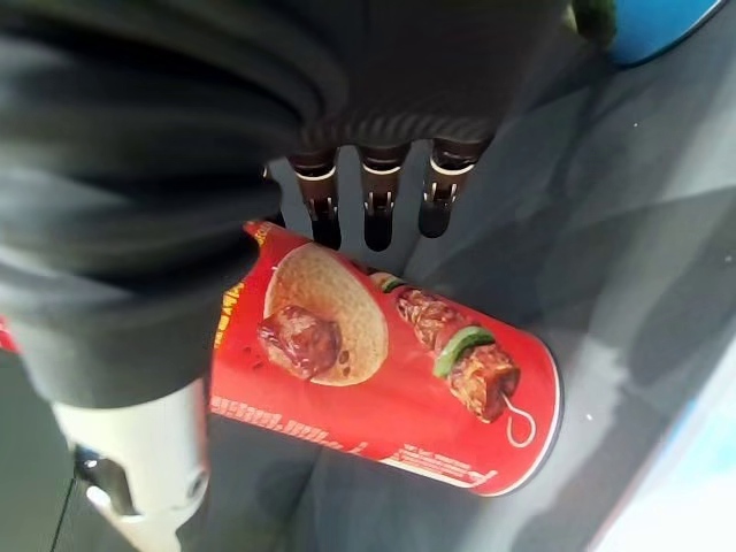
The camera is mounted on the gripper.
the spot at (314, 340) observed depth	102 mm
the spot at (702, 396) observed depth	78 mm
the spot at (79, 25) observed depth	36 mm
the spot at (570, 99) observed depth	181 mm
